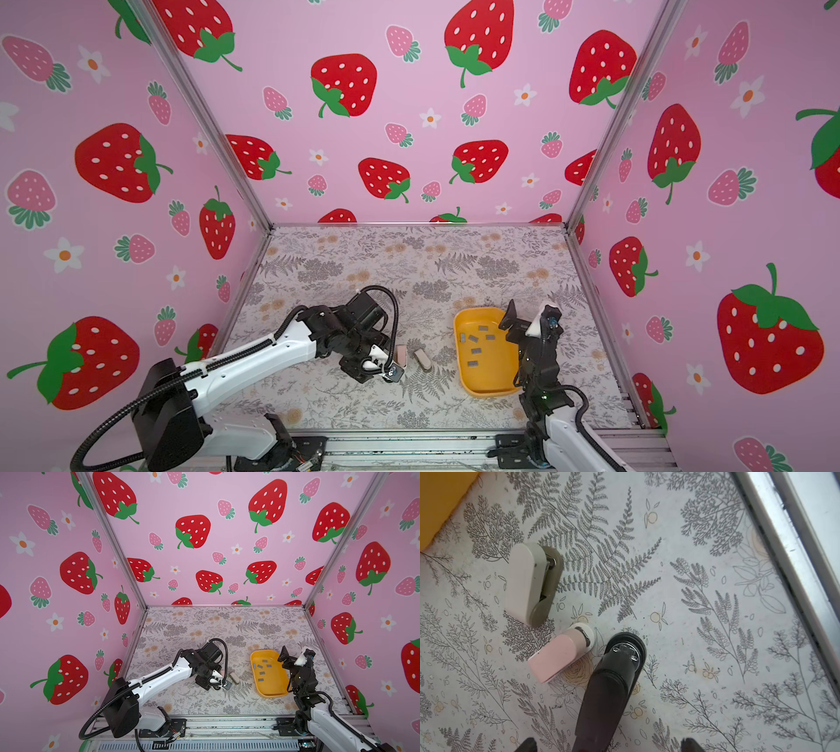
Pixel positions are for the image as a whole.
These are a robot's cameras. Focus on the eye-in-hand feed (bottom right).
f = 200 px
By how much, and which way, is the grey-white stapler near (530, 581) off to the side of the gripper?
59 millimeters to the left

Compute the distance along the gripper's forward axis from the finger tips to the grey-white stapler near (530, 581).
91 millimeters

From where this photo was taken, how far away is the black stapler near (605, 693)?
129 millimeters

